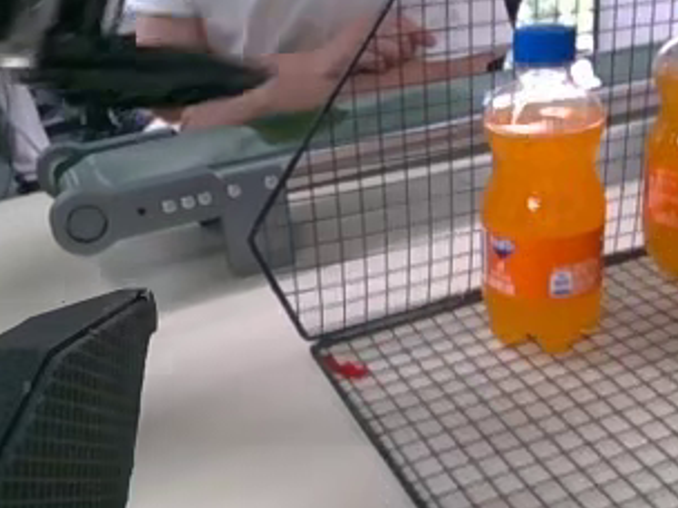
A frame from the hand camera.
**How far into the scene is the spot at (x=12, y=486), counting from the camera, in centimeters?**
6.4

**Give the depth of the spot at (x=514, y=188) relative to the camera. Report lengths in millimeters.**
405

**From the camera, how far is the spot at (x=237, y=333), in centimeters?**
49.2

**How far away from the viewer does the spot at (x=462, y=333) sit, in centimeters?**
46.6

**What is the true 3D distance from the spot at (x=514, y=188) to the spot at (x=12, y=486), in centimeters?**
36.0

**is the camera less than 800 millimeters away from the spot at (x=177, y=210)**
yes

